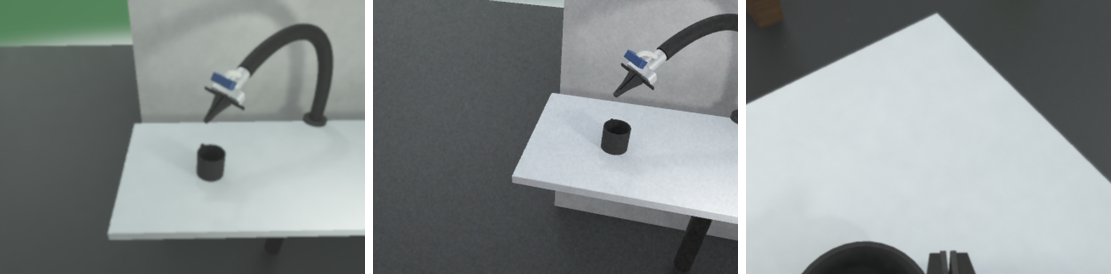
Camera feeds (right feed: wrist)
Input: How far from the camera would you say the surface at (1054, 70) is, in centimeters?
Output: Approximately 177.8 centimeters.
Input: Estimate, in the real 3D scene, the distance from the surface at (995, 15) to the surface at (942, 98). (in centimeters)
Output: Approximately 165.7 centimeters.
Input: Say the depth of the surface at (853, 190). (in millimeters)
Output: Depth: 306 millimeters.
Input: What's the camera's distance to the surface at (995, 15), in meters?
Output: Looks like 1.884 meters.
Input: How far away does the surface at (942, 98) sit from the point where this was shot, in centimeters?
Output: Close to 37.7 centimeters.
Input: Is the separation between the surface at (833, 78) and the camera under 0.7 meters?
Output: Yes
